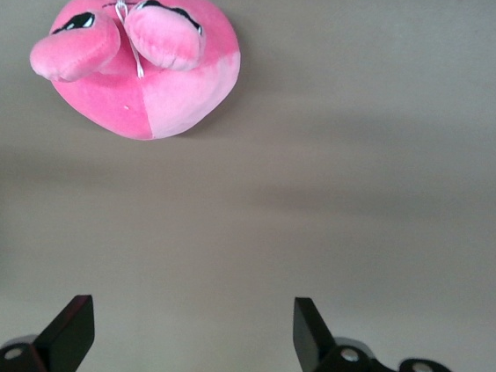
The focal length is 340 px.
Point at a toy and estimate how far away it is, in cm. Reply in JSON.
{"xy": [119, 76], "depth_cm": 26.0}
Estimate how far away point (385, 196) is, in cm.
46.2
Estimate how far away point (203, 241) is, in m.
0.492
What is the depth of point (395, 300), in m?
0.526
